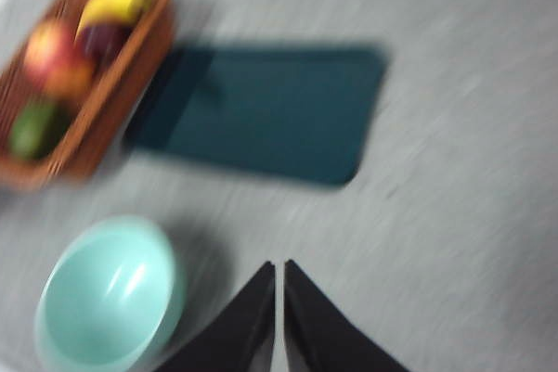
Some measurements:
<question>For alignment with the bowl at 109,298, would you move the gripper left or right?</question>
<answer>left</answer>
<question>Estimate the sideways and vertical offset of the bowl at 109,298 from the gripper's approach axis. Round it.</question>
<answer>15 cm left; 17 cm down</answer>
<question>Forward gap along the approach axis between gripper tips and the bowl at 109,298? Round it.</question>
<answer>21 cm</answer>
